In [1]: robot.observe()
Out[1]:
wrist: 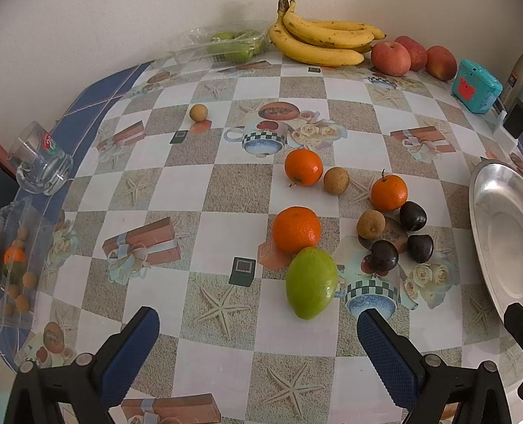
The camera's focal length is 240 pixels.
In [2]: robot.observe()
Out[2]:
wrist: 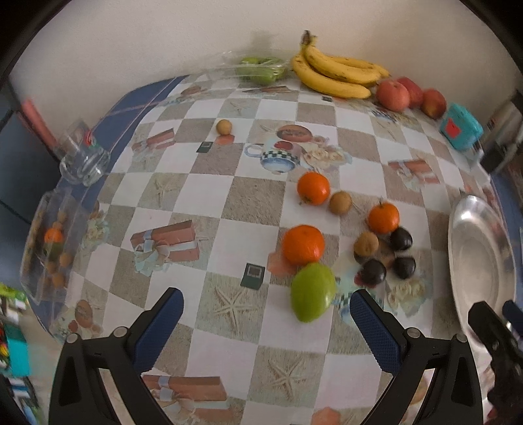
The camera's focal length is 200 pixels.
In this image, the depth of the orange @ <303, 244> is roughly 171 mm.
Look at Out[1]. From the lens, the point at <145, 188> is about 255 mm away.
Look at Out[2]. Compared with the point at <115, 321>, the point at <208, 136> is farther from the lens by 102 mm.
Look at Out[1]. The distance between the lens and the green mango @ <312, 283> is 155 mm.
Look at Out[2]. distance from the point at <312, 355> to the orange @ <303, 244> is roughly 105 mm
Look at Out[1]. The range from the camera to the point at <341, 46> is 315 mm.
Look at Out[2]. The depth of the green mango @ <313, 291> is 152 mm.
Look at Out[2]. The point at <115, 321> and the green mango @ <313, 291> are 230 mm apart.
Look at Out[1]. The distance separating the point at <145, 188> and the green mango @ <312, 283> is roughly 211 mm.
